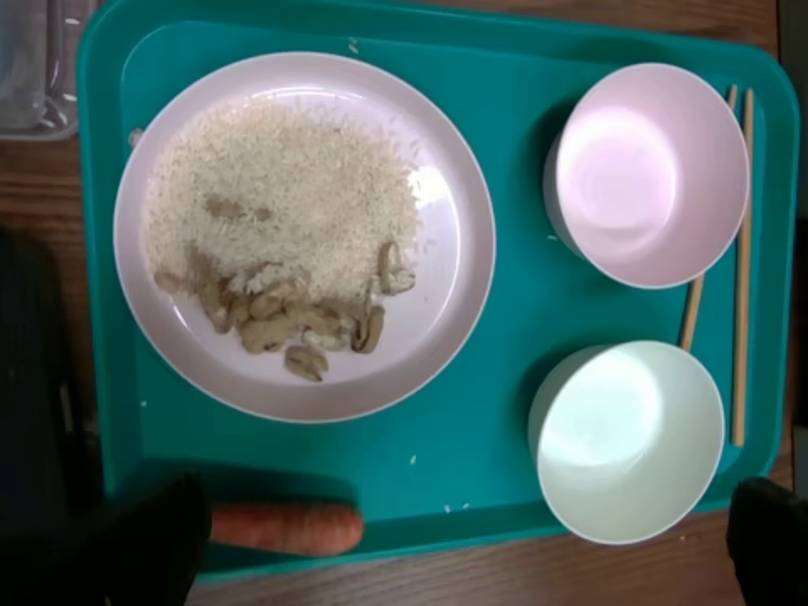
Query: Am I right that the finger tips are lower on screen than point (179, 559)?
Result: No
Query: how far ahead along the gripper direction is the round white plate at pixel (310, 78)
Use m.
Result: 0.224 m
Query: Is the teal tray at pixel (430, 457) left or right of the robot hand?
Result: Left
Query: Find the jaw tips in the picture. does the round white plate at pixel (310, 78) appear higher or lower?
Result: Higher
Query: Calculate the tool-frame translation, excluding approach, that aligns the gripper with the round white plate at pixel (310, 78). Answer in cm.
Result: 8.1 cm to the left, 5.4 cm up
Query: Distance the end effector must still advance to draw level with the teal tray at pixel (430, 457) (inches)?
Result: 7.1 in
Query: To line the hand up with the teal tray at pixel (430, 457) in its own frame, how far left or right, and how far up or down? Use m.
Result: 0.024 m to the left, 0.151 m down
